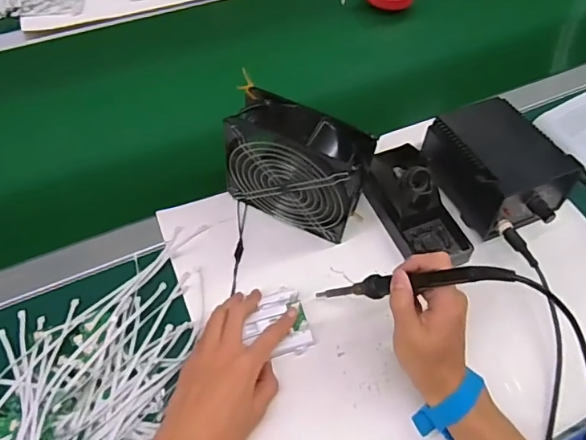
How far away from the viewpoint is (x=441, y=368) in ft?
1.421

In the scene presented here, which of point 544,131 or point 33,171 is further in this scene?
point 33,171

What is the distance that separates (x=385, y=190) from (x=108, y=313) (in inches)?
13.10

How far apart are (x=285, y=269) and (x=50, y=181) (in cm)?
59.5

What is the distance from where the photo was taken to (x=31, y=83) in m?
0.853

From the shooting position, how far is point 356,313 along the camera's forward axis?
53.6 cm

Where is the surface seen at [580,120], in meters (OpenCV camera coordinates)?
(0.409, -0.145, 0.685)

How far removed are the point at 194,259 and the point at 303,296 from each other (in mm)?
128

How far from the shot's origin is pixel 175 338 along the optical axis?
1.663 ft

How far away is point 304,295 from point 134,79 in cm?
63.4

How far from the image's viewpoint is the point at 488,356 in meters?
0.522

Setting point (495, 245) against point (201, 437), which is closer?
point (201, 437)

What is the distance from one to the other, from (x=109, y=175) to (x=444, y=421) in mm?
796

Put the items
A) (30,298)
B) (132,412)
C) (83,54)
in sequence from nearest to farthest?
(132,412) < (30,298) < (83,54)

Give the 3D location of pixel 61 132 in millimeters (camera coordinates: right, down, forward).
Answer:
(-445, -173, 927)

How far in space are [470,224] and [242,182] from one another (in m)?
0.273

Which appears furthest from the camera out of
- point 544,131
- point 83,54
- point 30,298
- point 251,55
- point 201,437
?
point 251,55

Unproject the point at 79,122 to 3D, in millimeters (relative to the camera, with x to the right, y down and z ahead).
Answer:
(-414, -194, 936)

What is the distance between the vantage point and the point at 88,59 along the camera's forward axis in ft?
2.914

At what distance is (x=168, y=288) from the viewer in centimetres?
54.2

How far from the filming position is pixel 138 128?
101.0 centimetres

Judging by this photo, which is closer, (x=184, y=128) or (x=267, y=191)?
(x=267, y=191)

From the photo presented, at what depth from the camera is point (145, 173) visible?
3.426 feet
